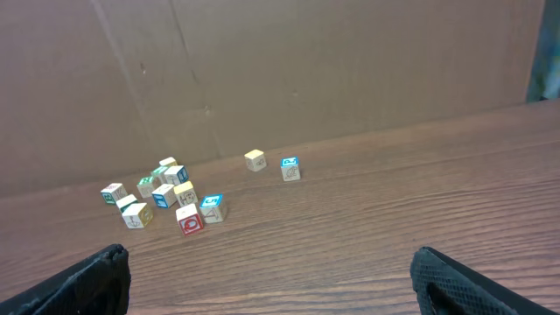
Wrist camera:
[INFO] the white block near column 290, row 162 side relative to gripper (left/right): Right
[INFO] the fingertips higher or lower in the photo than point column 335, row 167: Lower
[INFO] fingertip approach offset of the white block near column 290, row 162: 36.3 centimetres
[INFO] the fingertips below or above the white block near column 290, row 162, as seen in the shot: Below
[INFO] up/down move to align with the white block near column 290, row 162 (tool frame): Down 13.9 centimetres
